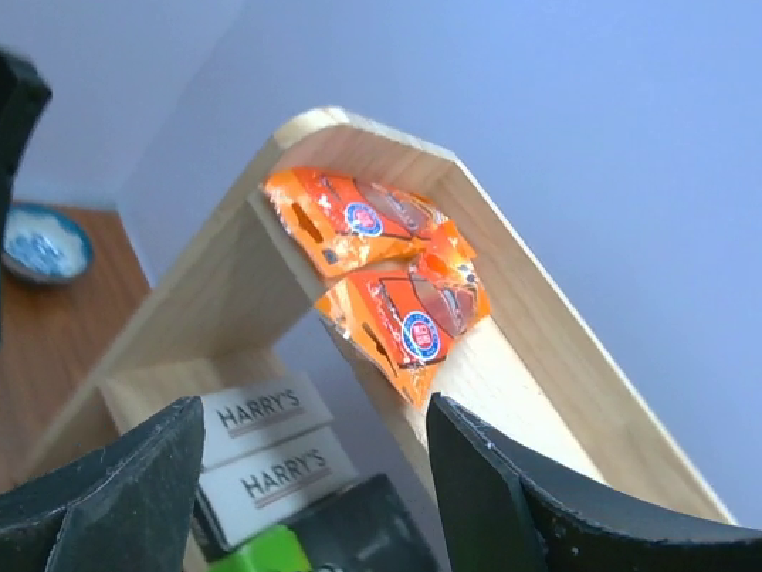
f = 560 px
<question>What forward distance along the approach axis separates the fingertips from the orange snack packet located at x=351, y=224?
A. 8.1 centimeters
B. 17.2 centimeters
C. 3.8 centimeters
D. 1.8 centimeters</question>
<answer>B</answer>
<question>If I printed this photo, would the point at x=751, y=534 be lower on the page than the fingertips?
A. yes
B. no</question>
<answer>A</answer>
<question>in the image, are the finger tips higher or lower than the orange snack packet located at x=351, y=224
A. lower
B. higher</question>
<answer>A</answer>
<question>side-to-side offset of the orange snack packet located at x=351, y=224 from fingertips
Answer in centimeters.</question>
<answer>1.9 centimeters right.</answer>
